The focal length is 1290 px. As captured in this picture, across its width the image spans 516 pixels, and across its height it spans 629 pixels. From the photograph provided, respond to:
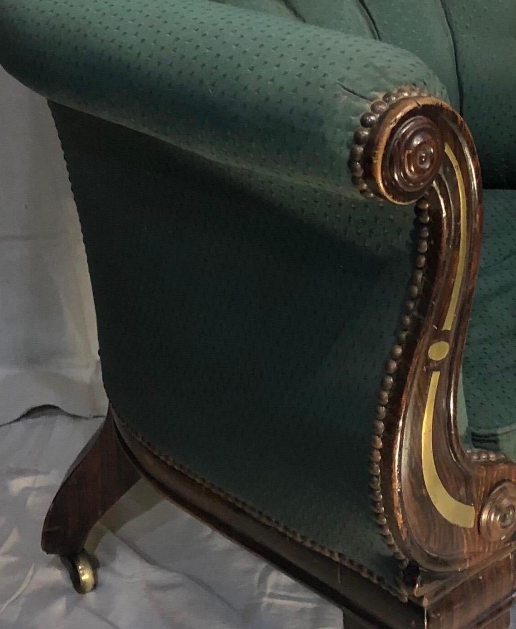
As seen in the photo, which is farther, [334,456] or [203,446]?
[203,446]

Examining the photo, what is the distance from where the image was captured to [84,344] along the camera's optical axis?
1825 millimetres

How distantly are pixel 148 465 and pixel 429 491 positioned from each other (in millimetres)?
402

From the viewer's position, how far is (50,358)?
183cm

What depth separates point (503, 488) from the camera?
915mm

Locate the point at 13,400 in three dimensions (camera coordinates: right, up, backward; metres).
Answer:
(-0.33, -0.11, -1.81)

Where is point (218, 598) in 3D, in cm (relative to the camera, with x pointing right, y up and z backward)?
(-4, -30, -144)

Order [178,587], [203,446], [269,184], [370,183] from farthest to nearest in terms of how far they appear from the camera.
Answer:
[178,587] > [203,446] > [269,184] > [370,183]

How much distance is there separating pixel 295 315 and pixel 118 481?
0.56 meters

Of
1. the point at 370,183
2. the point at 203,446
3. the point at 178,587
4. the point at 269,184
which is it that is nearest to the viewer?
the point at 370,183

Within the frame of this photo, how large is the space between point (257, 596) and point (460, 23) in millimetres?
652

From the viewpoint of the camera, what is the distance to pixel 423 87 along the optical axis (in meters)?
0.73

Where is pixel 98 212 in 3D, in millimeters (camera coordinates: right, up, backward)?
(-133, 86, -1101)

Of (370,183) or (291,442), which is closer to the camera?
(370,183)

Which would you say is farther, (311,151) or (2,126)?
(2,126)

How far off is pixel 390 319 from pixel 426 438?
92 millimetres

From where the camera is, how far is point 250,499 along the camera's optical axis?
104 cm

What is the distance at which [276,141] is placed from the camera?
2.46 ft

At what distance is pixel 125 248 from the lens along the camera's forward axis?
1076 mm

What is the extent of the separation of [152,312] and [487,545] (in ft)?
1.09

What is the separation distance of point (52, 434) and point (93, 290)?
0.63 m

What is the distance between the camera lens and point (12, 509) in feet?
5.38

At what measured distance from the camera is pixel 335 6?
1.27 meters
